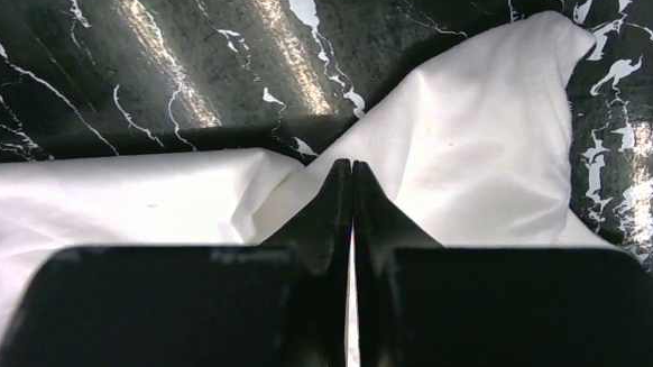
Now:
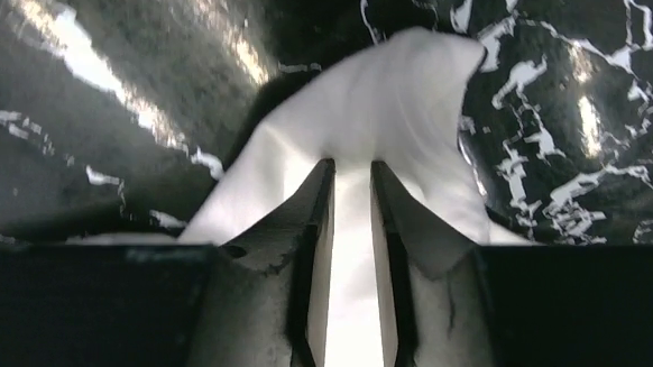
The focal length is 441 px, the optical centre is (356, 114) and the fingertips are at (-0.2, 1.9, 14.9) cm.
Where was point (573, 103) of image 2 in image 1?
out of view
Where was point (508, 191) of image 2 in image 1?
[587, 180]
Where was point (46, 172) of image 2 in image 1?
[236, 86]
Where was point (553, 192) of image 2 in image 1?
[626, 191]
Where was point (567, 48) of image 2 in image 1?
out of view
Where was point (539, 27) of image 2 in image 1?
[641, 30]
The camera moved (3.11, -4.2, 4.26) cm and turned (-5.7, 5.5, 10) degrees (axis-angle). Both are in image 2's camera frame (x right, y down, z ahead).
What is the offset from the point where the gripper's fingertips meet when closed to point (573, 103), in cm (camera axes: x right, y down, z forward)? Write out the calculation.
Same point in image 1: out of view, so can't triangulate
Depth: about 16.2 cm
Right of the camera = (x - centre x) * depth / focal length = (573 - 356) * 16.2 / 441 = 8.0 cm
Down from the camera = (y - centre y) * depth / focal length = (103 - 114) * 16.2 / 441 = -0.4 cm
Offset = (right, down, depth) - fingertips = (8.0, -0.4, 16.2) - (-0.2, 1.9, 14.9) = (8.2, -2.3, 1.3) cm
Is that point where the fingertips would close? no
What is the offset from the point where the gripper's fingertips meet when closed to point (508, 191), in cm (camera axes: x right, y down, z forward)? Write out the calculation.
Same point in image 1: (587, 180)
Lens distortion: small
Corrected for the turn = (587, 180) rotated by (5.7, -5.5, -10) degrees = (538, 99)
Disparity in y = 99 - 191 = -92 px
Pixels from centre = 99 - 114 = -15 px
Depth = (focal length * move down - pixels from centre * move ahead) / disparity = (441 * (-4.2) - (-15) * 4.26) / (-92) = (-1852.2 - (-63.9)) / (-92) = -1788.3 / (-92) = 19.4 cm
Right of the camera = (x - centre x) * depth / focal length = (508 - 356) * 19.4 / 441 = 6.7 cm
Down from the camera = (y - centre y) * depth / focal length = (191 - 114) * 19.4 / 441 = 3.4 cm
Offset = (right, down, depth) - fingertips = (6.7, 3.4, 19.4) - (-0.2, 1.9, 14.9) = (6.9, 1.5, 4.5) cm
Is that point where the fingertips would close? no
